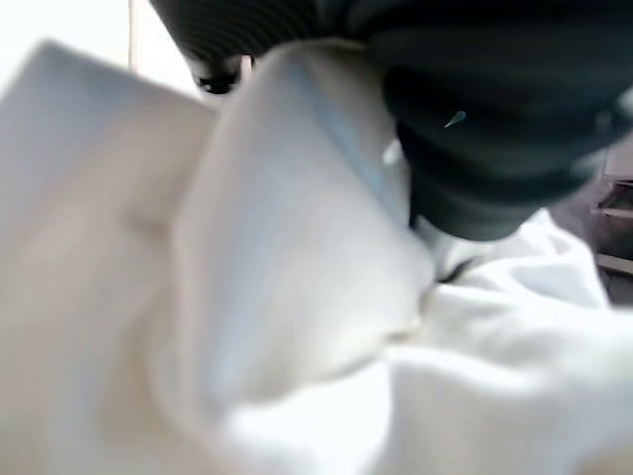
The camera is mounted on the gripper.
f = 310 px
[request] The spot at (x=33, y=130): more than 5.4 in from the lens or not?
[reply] no
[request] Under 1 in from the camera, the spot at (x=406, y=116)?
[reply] no
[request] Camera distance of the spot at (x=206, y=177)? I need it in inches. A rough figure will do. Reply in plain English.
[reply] The picture puts the spot at (x=206, y=177) at a depth of 3 in.
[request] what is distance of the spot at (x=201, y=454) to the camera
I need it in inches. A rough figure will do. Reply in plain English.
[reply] From the lens, the spot at (x=201, y=454) is about 3 in away.
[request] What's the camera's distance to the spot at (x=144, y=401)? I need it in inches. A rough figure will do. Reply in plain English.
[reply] The range from the camera to the spot at (x=144, y=401) is 3 in.
